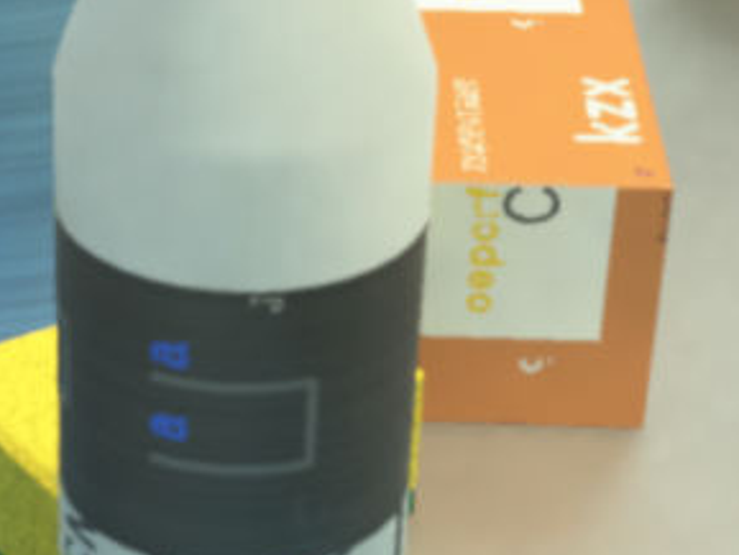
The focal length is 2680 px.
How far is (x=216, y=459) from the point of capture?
42.2 cm

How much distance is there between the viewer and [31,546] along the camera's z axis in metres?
0.51

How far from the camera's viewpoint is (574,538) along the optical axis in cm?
55.7

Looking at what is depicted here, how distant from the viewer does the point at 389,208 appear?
412 mm

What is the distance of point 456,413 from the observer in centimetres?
59.1

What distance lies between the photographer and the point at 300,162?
398mm
